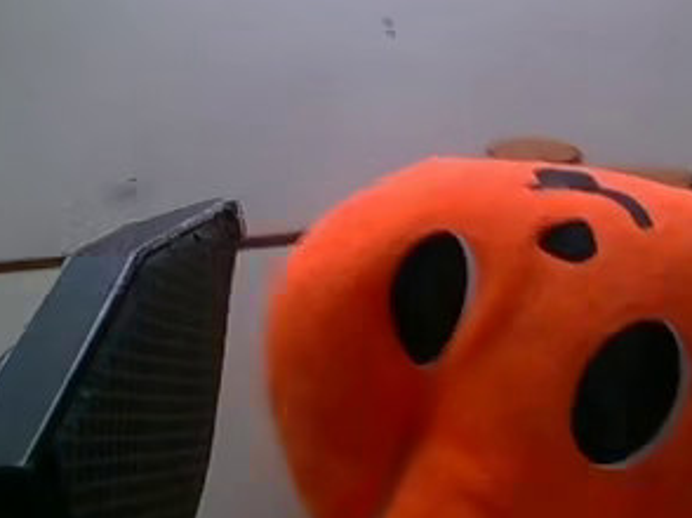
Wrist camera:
Operator: What distance separates the surface at [71, 347] from the camera, in inches? Tell me briefly.
Robot: Looks like 2.8 inches.
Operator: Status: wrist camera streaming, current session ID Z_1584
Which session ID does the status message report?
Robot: The session ID is Z_1584.
Operator: depth of the orange plush toy located at [544, 403]
[inches] Tell me briefly.
Robot: 5.1 inches, roughly.
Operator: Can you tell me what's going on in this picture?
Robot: A soft toy with a face fills much of the right side, with a dark, angular object on the left and a pale, plain surface behind them.
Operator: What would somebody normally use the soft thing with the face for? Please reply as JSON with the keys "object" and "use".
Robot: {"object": "plush toy", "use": "playing, cuddling or decoration"}
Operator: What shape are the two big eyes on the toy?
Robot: Oval
